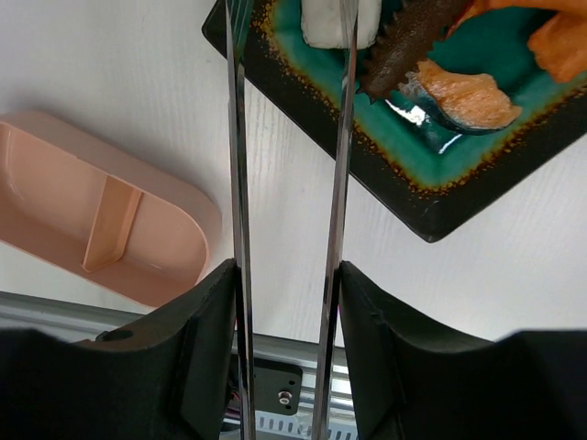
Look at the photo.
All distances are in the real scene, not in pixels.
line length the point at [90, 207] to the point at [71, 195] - 1.7 cm
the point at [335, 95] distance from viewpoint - 21.9 cm
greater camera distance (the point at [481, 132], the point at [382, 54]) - the point at [481, 132]
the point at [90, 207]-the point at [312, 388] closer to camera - the point at [90, 207]
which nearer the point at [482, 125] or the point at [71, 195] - the point at [482, 125]
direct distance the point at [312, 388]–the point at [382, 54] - 32.0 cm
